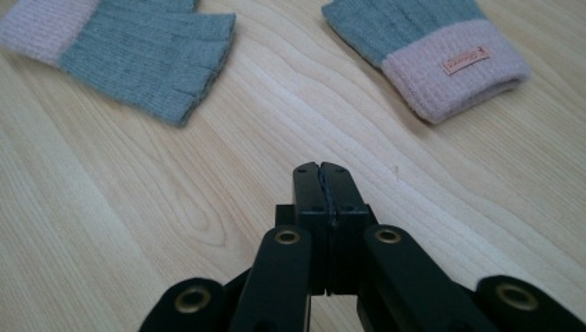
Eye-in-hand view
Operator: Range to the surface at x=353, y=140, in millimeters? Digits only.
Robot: 189
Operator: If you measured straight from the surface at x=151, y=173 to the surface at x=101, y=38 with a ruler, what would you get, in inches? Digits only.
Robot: 4.2
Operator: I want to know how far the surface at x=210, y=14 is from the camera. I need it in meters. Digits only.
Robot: 0.217
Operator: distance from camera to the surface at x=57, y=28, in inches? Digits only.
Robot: 8.0
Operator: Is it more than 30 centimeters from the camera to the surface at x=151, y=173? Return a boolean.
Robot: False
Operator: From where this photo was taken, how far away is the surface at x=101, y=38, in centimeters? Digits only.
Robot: 20.8
